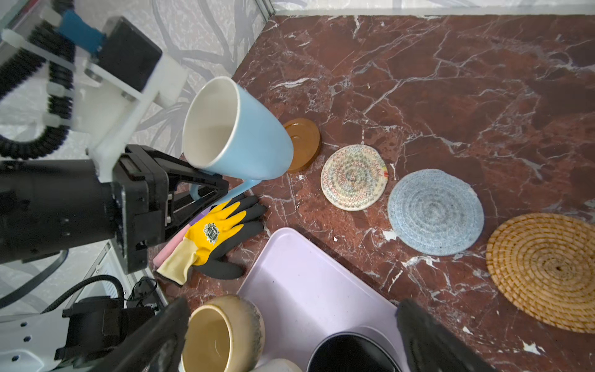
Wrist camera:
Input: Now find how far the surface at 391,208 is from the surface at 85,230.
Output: I get 32.2 centimetres.
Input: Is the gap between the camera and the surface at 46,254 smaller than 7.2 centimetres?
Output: No.
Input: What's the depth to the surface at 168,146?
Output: It's about 61.9 centimetres away.
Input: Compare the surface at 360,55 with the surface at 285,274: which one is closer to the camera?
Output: the surface at 285,274
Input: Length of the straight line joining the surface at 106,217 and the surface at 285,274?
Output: 25.6 centimetres or so.
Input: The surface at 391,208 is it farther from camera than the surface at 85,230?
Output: Yes.
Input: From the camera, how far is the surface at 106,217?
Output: Roughly 14.2 centimetres.
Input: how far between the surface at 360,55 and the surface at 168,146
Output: That's roughly 55.3 centimetres.
